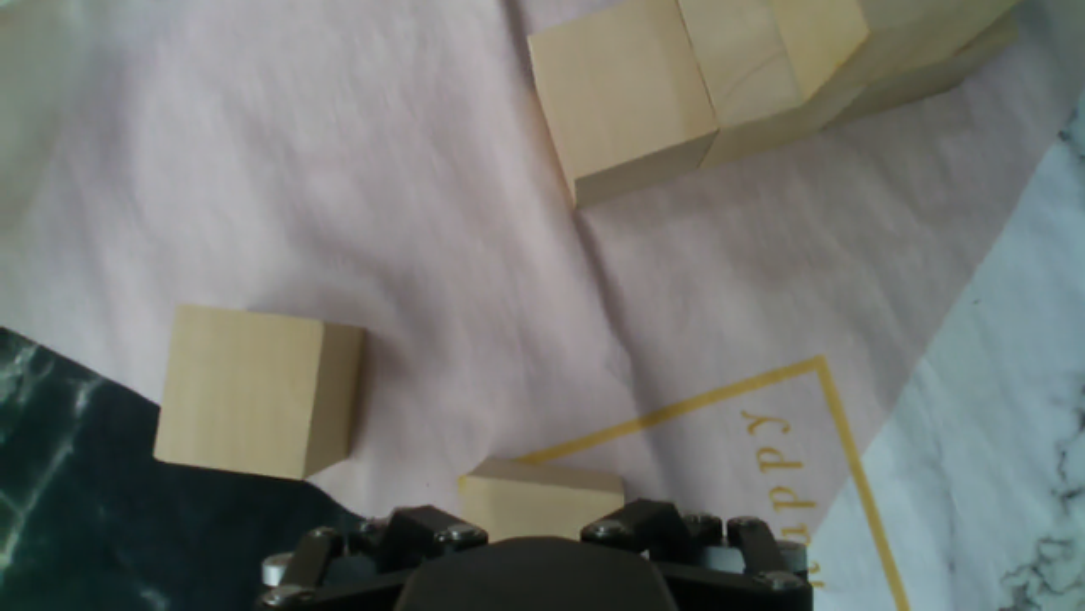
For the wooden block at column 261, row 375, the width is 7.5 centimeters.
